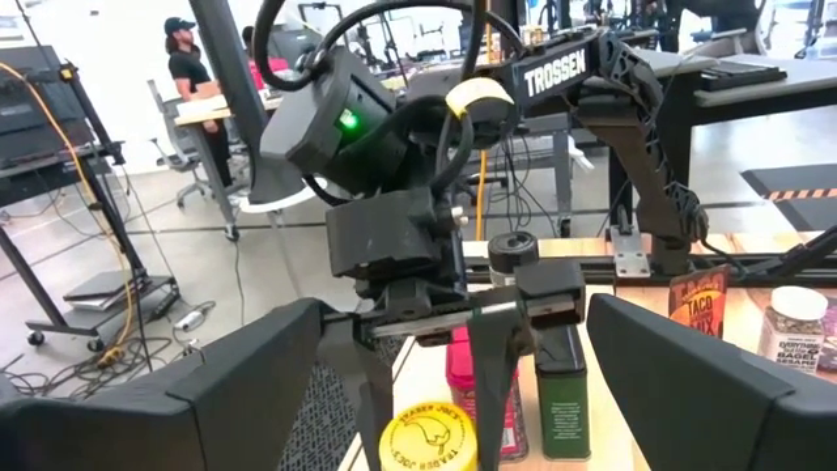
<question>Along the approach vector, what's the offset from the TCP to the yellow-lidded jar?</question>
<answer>Still 6.3 cm.</answer>
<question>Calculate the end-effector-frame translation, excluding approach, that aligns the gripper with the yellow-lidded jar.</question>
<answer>Move the gripper 0.7 cm to the left and 10.5 cm down.</answer>
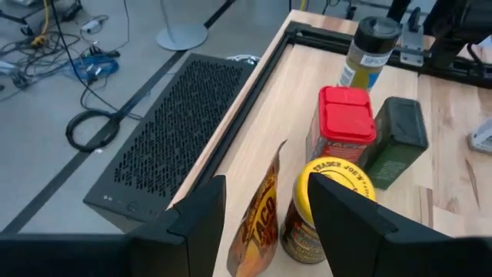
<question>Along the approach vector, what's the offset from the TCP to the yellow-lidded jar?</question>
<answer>Still 5.5 cm.</answer>
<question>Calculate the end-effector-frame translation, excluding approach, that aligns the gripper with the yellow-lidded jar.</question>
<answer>Move the gripper 2.9 cm to the right and 7.9 cm down.</answer>
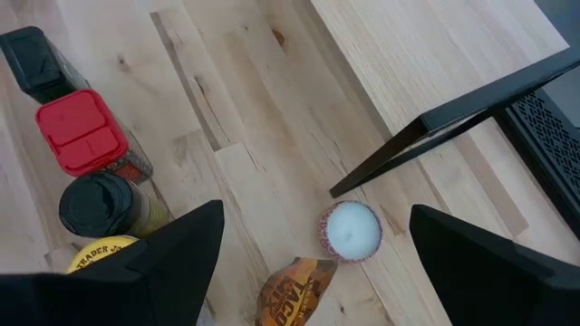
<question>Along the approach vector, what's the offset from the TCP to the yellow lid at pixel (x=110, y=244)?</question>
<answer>Still 5.6 cm.</answer>
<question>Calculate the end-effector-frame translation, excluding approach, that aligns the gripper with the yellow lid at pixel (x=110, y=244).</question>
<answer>Move the gripper 12.4 cm to the left and 5.5 cm down.</answer>
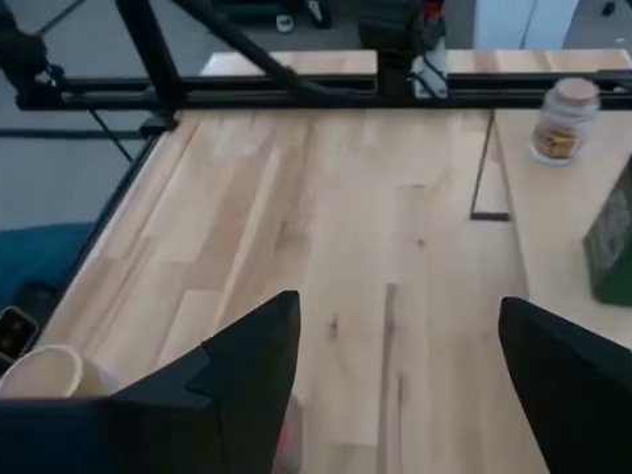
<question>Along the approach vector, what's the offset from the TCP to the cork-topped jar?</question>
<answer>Still 24.0 cm.</answer>
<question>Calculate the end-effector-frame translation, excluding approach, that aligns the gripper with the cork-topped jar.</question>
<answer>Move the gripper 14.7 cm to the right and 4.1 cm up.</answer>
